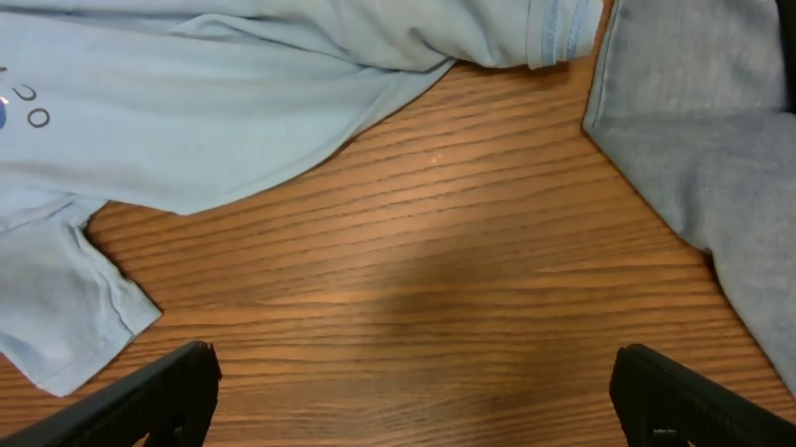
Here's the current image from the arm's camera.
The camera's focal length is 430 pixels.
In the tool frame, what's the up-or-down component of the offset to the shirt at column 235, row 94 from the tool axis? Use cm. 2.4 cm up.
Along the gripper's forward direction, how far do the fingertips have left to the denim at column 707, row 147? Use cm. 17.1 cm.
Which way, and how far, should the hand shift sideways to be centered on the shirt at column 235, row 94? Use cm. 12.0 cm to the left.
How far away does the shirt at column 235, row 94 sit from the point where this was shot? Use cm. 28.0 cm.
